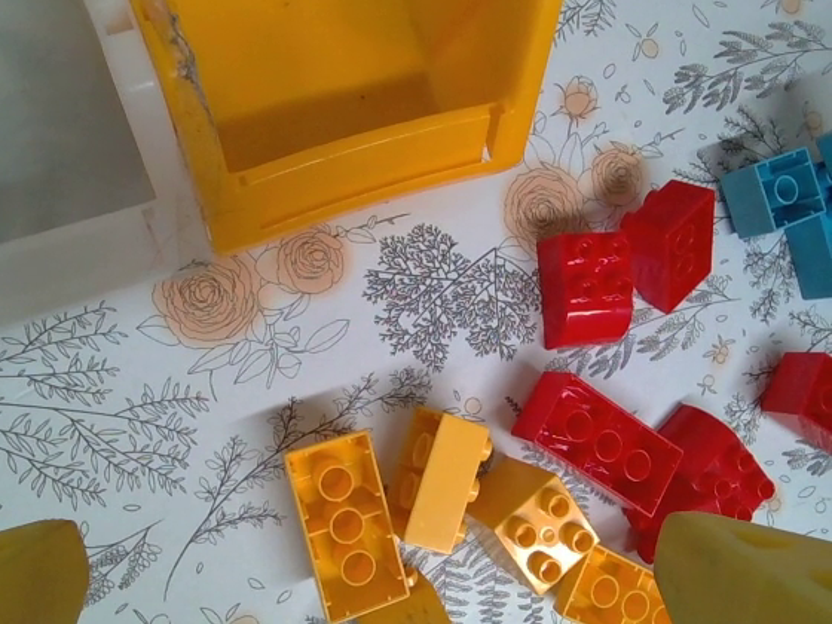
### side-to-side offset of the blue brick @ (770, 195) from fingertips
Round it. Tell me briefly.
Roughly 18 centimeters right for the blue brick @ (770, 195).

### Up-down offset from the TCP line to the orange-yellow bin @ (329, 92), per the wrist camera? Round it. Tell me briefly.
6 centimeters up in the tool frame.

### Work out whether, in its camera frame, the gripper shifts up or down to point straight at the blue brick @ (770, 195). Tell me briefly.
Should be up.

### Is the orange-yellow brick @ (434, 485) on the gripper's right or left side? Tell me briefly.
Right.

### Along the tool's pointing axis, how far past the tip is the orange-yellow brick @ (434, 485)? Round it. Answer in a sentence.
It's 9 centimeters.

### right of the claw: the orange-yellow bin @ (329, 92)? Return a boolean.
false

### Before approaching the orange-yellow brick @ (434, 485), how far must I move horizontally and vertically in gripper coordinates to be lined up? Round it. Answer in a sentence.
The alignment correction needed for the orange-yellow brick @ (434, 485) in the gripper's own frame is 2 centimeters right and 7 centimeters down.

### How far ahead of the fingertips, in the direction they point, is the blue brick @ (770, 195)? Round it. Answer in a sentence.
That'd be 19 centimeters.

